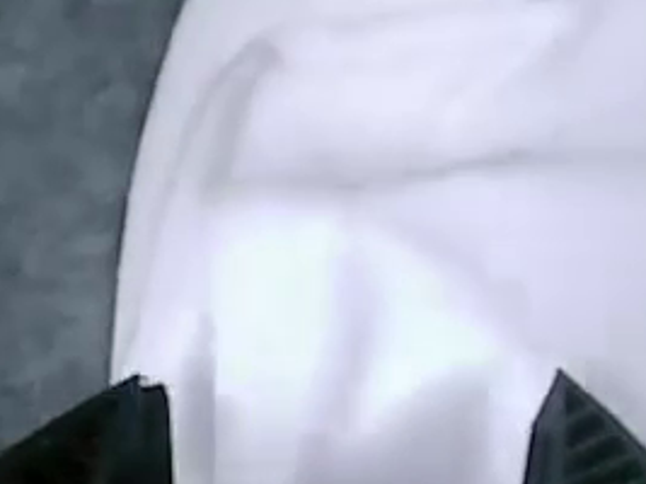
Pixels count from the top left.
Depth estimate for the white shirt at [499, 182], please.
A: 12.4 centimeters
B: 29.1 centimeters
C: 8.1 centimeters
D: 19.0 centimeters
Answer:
A
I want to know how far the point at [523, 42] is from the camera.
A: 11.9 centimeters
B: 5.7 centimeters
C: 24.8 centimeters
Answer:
A
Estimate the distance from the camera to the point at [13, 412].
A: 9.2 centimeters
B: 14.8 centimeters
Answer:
B
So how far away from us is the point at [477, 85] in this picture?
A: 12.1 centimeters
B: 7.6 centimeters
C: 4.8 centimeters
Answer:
A
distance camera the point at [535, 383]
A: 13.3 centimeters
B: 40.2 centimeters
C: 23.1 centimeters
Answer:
A
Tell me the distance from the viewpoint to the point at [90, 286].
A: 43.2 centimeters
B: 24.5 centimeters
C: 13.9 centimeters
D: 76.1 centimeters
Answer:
C
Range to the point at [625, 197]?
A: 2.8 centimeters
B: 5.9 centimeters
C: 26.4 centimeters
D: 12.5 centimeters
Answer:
D
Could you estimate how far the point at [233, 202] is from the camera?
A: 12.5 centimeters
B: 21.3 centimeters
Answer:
A
